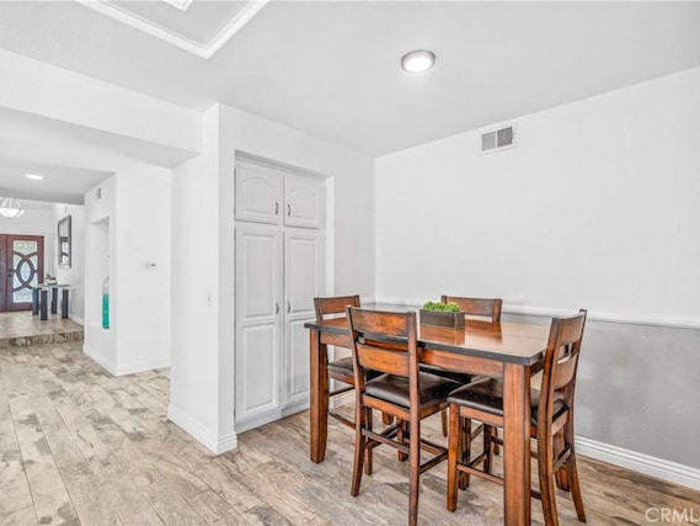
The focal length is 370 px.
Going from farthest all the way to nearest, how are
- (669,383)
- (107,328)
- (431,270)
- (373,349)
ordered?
1. (107,328)
2. (431,270)
3. (669,383)
4. (373,349)

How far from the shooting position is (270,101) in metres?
2.56

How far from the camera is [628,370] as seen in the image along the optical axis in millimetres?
2438

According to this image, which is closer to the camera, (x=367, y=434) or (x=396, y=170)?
(x=367, y=434)

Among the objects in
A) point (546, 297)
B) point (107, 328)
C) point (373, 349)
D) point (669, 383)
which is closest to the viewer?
point (373, 349)

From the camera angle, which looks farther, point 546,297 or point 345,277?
point 345,277

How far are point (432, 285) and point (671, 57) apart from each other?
2.12m

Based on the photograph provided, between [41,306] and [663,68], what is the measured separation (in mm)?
10008

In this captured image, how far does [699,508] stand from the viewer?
2027 millimetres

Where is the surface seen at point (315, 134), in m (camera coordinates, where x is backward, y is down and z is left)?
(-3.22, -1.11, 0.30)

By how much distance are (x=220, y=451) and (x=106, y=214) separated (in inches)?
139

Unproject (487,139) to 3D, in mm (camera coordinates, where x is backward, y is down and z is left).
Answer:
(-3058, -991, -1105)

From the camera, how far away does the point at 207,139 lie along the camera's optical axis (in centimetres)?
267

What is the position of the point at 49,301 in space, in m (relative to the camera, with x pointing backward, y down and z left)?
(-7.92, 0.83, 6.57)

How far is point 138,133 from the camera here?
240 cm

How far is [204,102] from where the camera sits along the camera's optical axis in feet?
8.33

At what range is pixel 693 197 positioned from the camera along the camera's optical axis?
7.40 feet

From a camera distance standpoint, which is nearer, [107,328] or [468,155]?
[468,155]

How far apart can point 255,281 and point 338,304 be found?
2.29ft

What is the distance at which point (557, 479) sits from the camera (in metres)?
2.14

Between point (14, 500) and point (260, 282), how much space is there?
1841 millimetres

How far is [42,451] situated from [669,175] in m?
4.37

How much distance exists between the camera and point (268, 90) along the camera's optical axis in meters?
2.41
